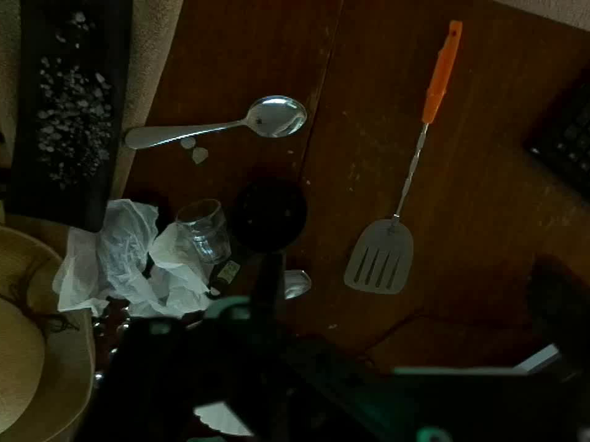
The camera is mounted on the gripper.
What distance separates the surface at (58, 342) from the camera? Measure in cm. Approximately 57.0 cm.
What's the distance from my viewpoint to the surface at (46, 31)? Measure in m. Around 0.449 m.
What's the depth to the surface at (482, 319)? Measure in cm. About 57.6 cm from the camera.
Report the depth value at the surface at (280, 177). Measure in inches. Roughly 20.3 in.
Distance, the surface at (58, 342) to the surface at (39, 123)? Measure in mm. Just about 267 mm.
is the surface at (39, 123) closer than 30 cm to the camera No
